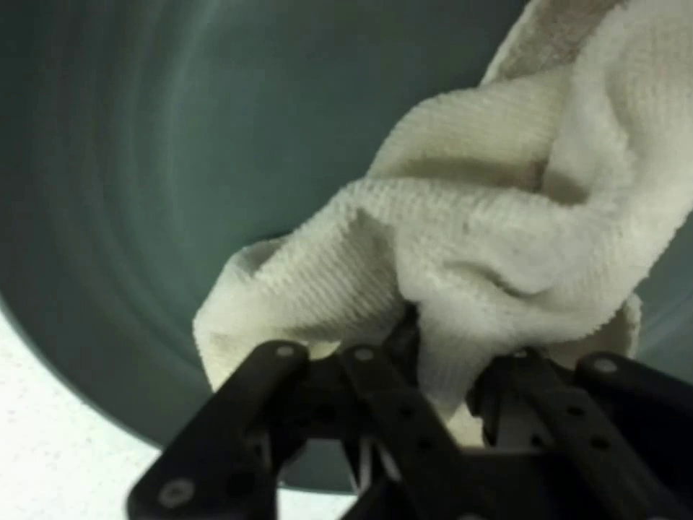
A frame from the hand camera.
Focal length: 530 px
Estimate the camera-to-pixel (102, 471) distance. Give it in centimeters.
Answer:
Its depth is about 24.5 centimetres.
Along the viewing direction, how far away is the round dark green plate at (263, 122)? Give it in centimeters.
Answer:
Somewhere near 14.5 centimetres.
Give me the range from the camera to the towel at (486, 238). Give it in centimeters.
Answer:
The depth is 12.0 centimetres.
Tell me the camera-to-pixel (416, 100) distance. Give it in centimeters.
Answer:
About 14.8 centimetres from the camera.
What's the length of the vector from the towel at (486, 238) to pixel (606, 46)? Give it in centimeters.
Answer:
Looks like 4.8 centimetres.
